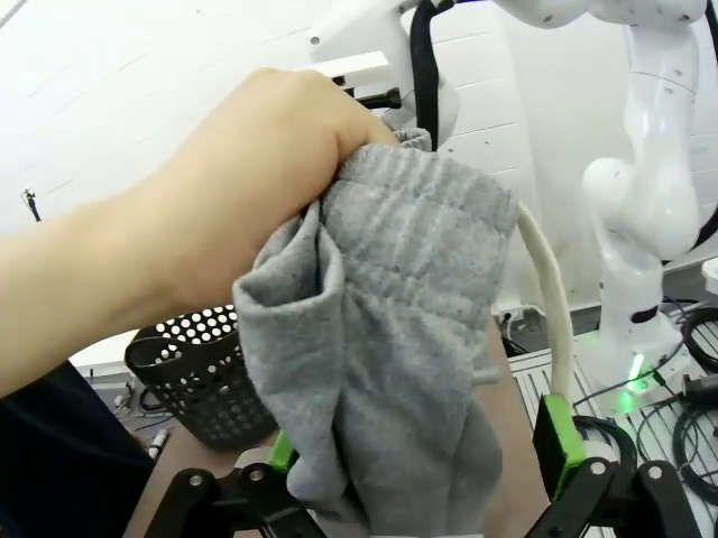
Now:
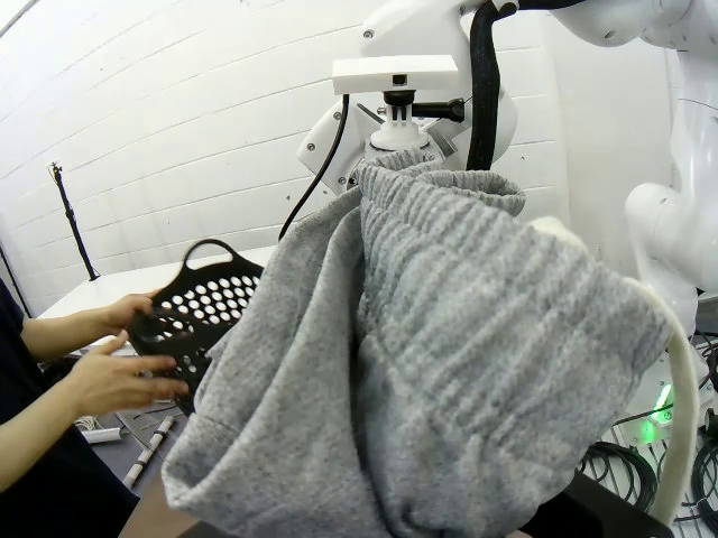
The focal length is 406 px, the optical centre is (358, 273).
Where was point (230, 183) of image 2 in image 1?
hidden
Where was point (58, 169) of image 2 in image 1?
[32, 196]
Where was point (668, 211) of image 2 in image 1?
[621, 183]
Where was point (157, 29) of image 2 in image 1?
[117, 47]
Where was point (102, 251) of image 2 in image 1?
hidden
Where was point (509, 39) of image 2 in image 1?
[464, 27]
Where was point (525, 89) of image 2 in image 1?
[483, 74]
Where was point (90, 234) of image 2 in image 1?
hidden
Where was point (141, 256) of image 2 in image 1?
hidden
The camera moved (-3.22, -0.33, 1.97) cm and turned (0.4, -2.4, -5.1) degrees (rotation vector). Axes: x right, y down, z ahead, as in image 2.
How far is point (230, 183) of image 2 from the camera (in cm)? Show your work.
Match in image 1: hidden, so can't triangulate
Depth by eye ≈ 179.2 cm
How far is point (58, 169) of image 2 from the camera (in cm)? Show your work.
Match in image 1: (32, 196)
Lens distortion: too large to triangulate
Depth by eye ≈ 142.1 cm
